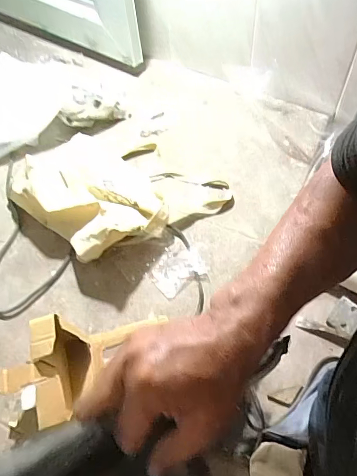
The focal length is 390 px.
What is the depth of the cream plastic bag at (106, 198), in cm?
85.0
